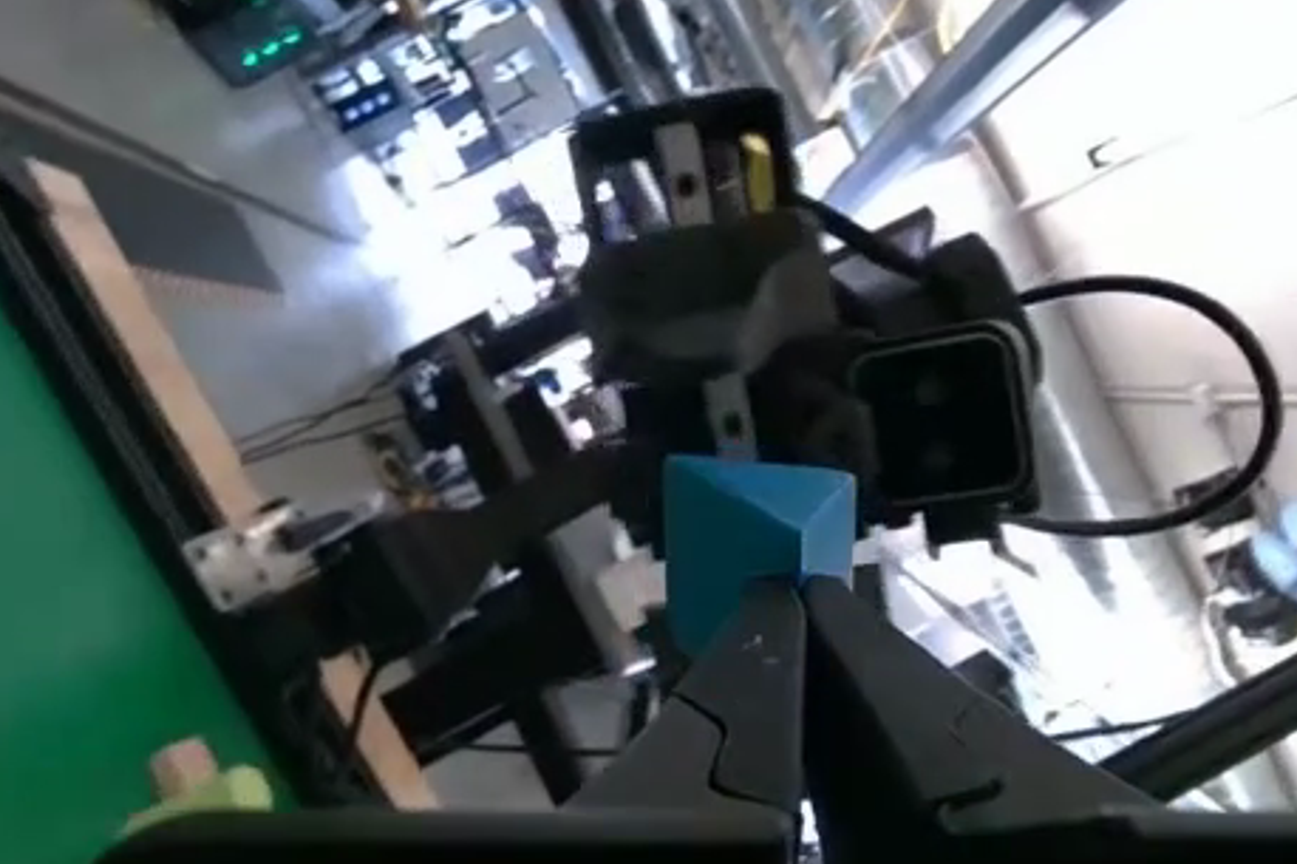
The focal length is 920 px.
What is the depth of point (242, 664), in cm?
58.4
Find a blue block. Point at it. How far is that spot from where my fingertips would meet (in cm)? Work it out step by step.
Where the fingertips would meet: pixel (786, 631), depth ≈ 11.0 cm
Blue block: pixel (760, 519), depth ≈ 11.9 cm
Forward = object depth − fingertip depth = 11.9 − 11.0 = 0.9 cm
Right of the fingertips ≈ -0.3 cm
Down from the fingertips ≈ -1.3 cm
Straight-line distance = √(forward² + right² + down²) = √(0.9² + (-0.3)² + (-1.3)²) = 1.6 cm
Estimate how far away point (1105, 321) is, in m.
4.038
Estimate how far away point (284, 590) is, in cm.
60.1
